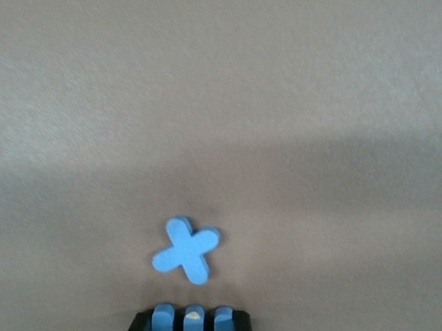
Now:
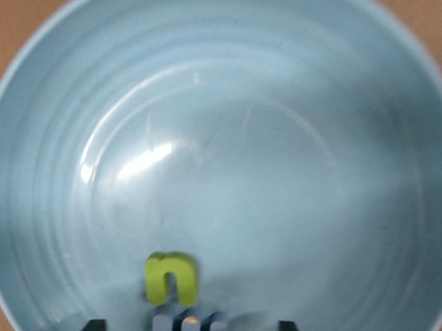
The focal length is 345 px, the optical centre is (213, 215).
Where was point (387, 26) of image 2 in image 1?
out of view
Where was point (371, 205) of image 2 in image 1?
out of view
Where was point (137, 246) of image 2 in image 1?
out of view
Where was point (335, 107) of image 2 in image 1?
out of view
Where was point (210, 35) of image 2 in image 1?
out of view
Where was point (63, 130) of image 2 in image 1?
out of view
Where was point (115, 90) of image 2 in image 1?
out of view
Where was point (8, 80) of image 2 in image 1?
out of view
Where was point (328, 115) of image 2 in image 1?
out of view
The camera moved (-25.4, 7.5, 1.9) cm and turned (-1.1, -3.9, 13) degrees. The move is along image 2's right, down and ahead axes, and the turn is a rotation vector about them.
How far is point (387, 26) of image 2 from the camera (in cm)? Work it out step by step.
Same point in image 1: out of view, so can't triangulate
Estimated depth ≈ 11.4 cm
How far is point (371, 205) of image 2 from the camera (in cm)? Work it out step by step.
Same point in image 1: out of view, so can't triangulate
Estimated depth ≈ 15.0 cm
